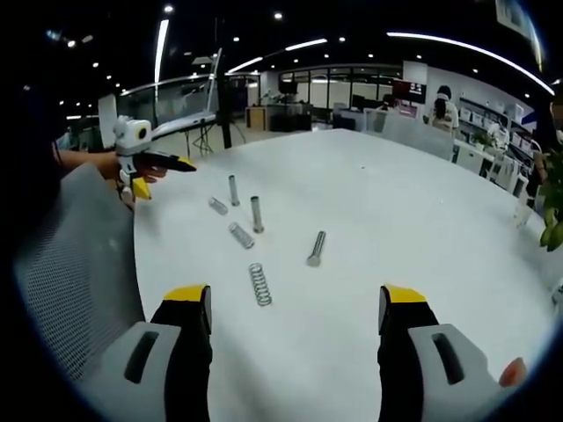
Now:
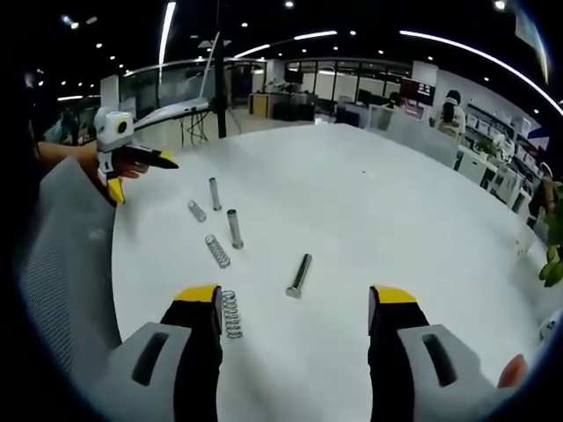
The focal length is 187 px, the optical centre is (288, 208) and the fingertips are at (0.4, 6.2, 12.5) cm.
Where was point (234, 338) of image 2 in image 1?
[264, 306]
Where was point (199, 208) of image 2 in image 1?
[220, 203]
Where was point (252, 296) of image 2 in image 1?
[276, 268]
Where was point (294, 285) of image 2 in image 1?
[313, 254]
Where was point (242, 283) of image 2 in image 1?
[267, 259]
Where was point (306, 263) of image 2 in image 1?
[321, 238]
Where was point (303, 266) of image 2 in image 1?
[319, 240]
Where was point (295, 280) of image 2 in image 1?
[313, 252]
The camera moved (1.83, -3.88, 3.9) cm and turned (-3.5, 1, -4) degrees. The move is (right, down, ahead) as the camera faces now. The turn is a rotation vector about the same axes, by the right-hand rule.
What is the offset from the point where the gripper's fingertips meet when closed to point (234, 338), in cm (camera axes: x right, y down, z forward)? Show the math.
In image 1: (264, 306)
Lens distortion: too large to triangulate
Depth by eye ≈ 14.6 cm
Right of the camera ≈ -5.3 cm
Down from the camera ≈ 12.8 cm
Offset = (right, down, depth) - fingertips = (-5.3, 12.8, 14.6) - (0.4, 6.2, 12.5) = (-5.7, 6.6, 2.1) cm
Between the fingers? no
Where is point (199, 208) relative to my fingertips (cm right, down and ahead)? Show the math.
In image 1: (220, 203)
Lens distortion: small
Corrected for the turn = (220, 203) rotated by (3.5, -1, 4) degrees = (217, 187)
Shift in y = 187 - 208 = -21 px
Pixels from centre = 187 - 208 = -21 px
Depth = (focal length × move down - pixels from centre × move ahead) / shift = (187 × (-3.88) - (-21) × 3.9) / (-21) = (-725.56 - (-81.9)) / (-21) = -643.66 / (-21) = 30.7 cm
Right of the camera ≈ -15.8 cm
Down from the camera ≈ 0.0 cm
Offset = (right, down, depth) - fingertips = (-15.8, 0.0, 30.7) - (0.4, 6.2, 12.5) = (-16.2, -6.2, 18.2) cm
Between the fingers? no
